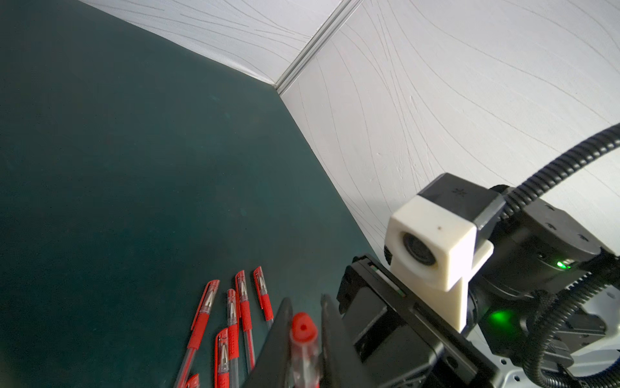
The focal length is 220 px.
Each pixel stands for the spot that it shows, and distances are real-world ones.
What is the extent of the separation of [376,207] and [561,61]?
478 mm

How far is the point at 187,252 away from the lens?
0.249 metres

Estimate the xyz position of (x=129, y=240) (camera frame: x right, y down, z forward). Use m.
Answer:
(-0.175, 0.049, 0.214)

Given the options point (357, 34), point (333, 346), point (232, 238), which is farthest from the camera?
point (357, 34)

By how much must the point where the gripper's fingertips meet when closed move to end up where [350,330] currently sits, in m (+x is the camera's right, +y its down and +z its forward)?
(0.027, 0.031, 0.037)

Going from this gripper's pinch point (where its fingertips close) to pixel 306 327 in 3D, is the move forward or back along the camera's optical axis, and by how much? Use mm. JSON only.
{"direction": "back", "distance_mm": 20}

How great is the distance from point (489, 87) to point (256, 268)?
621mm

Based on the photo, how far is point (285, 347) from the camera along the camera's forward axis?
0.068 m

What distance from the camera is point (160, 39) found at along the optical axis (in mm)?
411

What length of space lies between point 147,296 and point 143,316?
16 millimetres

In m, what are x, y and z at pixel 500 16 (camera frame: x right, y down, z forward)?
(0.430, -0.354, 0.479)

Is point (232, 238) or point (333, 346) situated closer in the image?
point (333, 346)

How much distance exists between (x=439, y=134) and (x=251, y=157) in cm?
47.4

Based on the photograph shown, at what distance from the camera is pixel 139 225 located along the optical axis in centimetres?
22.6

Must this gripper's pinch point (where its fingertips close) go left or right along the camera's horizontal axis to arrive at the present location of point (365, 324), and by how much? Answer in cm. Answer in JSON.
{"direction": "right", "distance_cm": 3.6}

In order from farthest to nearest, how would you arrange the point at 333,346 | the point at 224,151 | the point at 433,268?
the point at 224,151
the point at 433,268
the point at 333,346

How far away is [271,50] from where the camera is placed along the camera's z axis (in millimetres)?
629

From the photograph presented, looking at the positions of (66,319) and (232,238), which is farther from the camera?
(232,238)

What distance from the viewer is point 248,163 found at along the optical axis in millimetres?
415

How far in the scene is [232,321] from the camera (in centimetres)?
24.0

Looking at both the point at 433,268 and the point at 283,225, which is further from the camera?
the point at 283,225

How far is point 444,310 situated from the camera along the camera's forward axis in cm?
12.7

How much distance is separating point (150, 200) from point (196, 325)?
138 millimetres

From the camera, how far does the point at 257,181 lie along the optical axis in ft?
1.337

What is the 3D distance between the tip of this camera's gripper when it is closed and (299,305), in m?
0.260

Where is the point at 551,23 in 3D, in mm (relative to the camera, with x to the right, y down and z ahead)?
(501, -314, 441)

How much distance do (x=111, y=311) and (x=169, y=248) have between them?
0.222ft
